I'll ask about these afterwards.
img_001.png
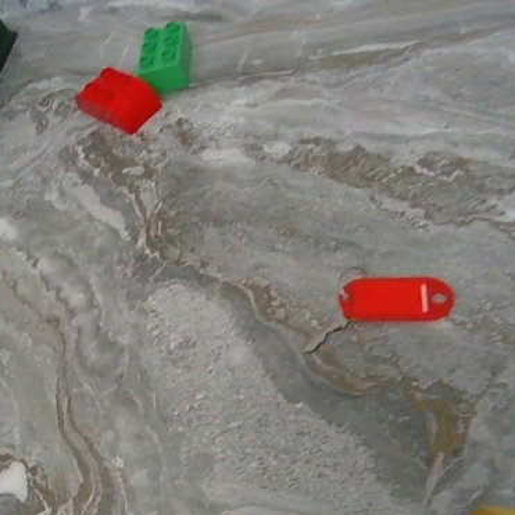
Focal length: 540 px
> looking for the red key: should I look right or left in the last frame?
right
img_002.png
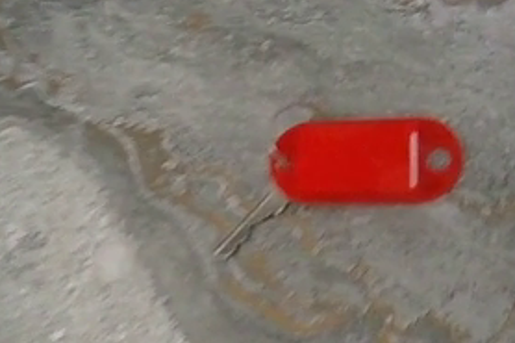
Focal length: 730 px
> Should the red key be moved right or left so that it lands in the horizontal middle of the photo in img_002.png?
left
